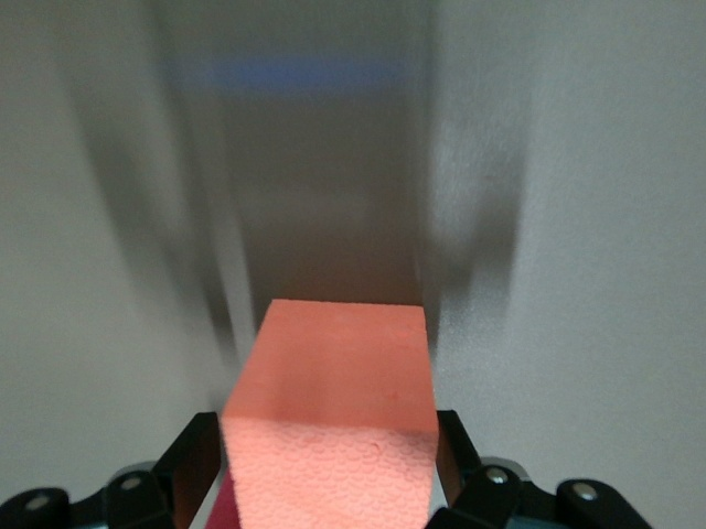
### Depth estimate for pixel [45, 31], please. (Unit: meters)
The camera is 0.132 meters from pixel [45, 31].

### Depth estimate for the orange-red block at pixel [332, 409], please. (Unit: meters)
The camera is 0.115 meters from the orange-red block at pixel [332, 409].

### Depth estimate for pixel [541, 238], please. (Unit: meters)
The camera is 0.148 meters from pixel [541, 238].

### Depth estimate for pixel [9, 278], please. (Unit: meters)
The camera is 0.175 meters from pixel [9, 278].

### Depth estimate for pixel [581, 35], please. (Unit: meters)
The camera is 0.120 meters from pixel [581, 35].

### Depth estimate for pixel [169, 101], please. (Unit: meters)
The camera is 0.138 meters from pixel [169, 101].

